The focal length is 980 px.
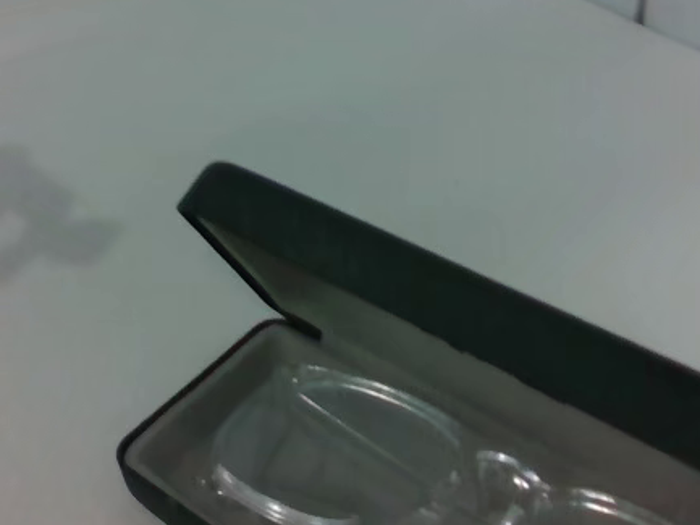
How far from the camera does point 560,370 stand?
0.185 meters

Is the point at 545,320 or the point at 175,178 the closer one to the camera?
the point at 545,320

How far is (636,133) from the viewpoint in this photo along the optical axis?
380mm

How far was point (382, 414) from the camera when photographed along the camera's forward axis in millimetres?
266

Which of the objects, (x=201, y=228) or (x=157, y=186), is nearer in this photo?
(x=201, y=228)

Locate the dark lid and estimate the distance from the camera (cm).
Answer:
[469, 306], 19.7 cm

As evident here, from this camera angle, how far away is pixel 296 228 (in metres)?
0.221

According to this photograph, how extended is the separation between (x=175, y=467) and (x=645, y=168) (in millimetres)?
206

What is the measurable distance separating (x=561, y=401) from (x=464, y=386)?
0.046m

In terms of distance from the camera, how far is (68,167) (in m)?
0.384

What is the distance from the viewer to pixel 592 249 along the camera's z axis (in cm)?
33.1

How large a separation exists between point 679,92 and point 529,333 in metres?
0.244

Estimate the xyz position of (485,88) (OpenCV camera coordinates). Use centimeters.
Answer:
(5.7, -7.3, 41.2)

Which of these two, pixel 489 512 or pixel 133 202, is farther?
pixel 133 202

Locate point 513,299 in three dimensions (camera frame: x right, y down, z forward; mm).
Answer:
(32, 7, 194)

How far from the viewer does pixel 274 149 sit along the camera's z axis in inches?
15.22

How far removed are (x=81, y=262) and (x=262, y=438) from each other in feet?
0.369

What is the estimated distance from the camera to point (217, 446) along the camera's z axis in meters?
0.263
